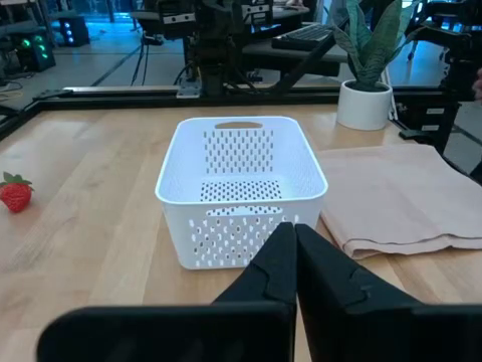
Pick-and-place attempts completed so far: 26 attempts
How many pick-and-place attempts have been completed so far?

So far, 26 attempts have been completed.

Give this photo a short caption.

Empty basket on a robot's worktable

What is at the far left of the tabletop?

A red strawberry

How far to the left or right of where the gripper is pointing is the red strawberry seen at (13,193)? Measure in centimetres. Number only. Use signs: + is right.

-30.0

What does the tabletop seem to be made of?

Light-colored wood

